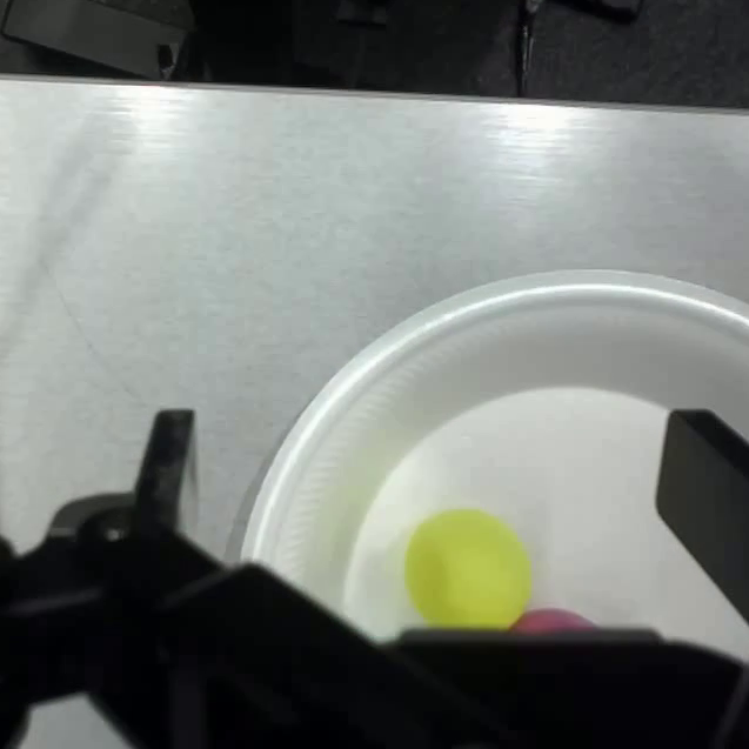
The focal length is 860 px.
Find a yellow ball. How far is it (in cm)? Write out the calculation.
Pixel: (466, 553)
Endpoints: (405, 568), (529, 568)
Apparent span = 529 - 405 = 124 px
Actual span ≈ 3.7 cm
Distance from the camera = focal length × actual span / apparent span = 860 × 3.7 / 124 = 25.7 cm
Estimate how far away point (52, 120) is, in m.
0.313
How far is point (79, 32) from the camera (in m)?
0.979
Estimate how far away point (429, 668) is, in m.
0.087
